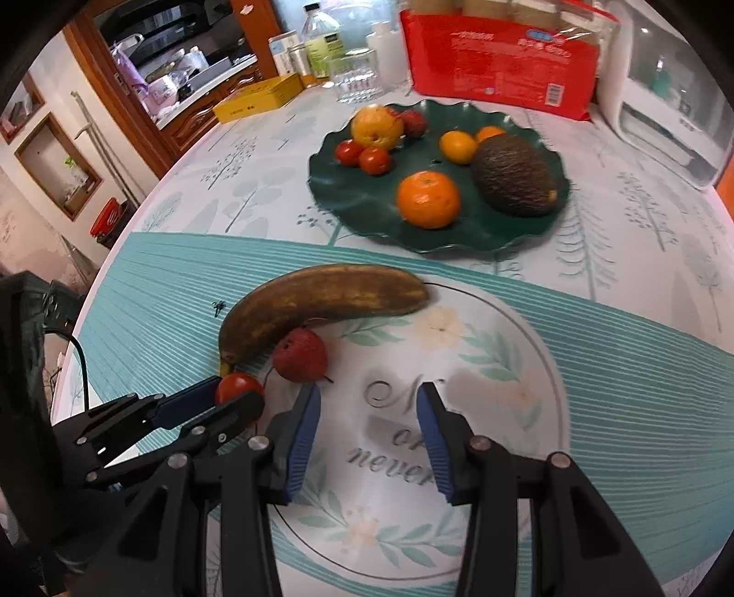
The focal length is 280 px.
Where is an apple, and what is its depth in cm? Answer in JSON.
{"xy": [301, 355], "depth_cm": 15.2}
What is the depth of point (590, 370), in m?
0.14
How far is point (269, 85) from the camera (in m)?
0.38
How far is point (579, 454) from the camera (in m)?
0.12
